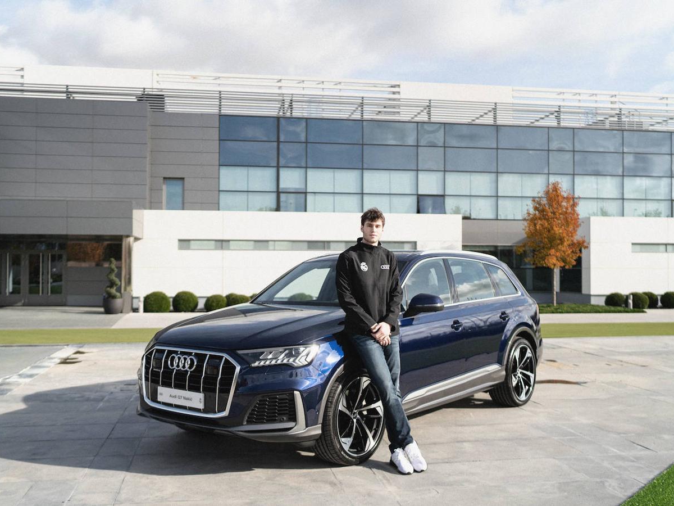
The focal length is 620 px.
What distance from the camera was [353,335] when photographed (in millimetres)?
4892

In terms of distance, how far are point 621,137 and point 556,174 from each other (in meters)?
4.42

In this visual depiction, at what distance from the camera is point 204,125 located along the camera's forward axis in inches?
1194

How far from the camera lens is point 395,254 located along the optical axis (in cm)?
642

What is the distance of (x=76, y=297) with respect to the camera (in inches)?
1178

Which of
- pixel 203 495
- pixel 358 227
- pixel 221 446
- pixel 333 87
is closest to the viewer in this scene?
pixel 203 495

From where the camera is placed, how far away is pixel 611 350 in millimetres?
12959

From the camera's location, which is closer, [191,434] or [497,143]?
[191,434]

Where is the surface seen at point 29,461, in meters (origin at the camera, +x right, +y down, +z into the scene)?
(-2.58, 1.75, 5.20)

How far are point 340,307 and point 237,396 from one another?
1.32 meters

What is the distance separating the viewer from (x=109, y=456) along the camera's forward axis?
5357 millimetres

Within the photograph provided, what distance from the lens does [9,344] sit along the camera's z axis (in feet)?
43.5

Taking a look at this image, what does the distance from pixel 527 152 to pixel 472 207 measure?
436cm

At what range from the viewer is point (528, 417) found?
22.5 ft

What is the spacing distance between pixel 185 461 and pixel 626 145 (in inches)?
1365

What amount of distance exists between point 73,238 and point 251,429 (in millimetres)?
26812

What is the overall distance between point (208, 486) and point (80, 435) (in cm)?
212

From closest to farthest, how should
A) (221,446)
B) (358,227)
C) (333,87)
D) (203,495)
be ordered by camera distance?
(203,495)
(221,446)
(358,227)
(333,87)

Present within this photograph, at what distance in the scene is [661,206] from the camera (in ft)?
113

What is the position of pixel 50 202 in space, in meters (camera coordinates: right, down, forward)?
(-11.29, -2.00, 24.37)

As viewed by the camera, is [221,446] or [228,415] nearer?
[228,415]

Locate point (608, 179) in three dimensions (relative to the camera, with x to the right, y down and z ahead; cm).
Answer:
(1479, -400, 3407)

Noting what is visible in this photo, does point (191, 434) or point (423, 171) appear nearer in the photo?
point (191, 434)
